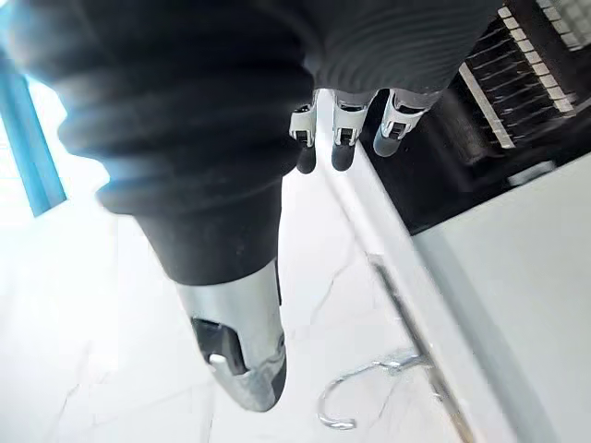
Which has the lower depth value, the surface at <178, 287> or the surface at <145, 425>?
The surface at <178, 287>

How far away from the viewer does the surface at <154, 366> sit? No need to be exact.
615 mm

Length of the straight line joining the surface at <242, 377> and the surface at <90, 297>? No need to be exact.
768 mm

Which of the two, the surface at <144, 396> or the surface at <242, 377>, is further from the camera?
The surface at <144, 396>

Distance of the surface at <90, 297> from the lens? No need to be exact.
666 mm

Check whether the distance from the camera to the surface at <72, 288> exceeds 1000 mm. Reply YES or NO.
NO

